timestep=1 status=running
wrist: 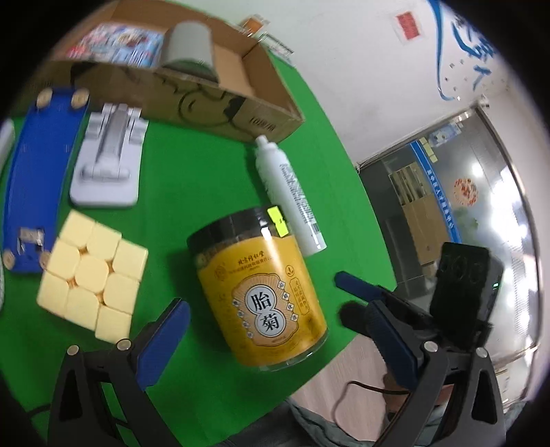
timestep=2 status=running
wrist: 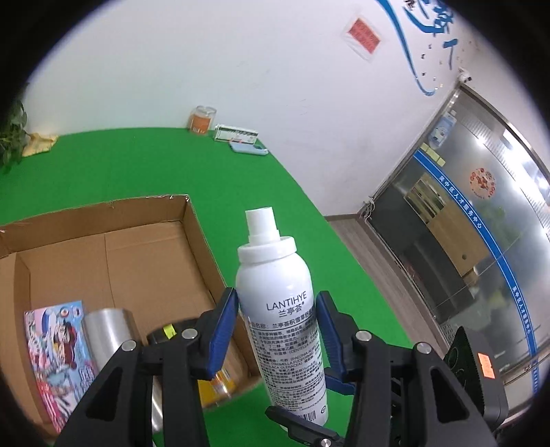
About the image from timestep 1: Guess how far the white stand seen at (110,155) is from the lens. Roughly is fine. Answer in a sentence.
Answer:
It's roughly 13 cm from the lens.
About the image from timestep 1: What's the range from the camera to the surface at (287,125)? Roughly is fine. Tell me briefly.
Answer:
Maybe 28 cm.
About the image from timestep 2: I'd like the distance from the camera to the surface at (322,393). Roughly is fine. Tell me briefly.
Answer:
Estimated at 11 cm.
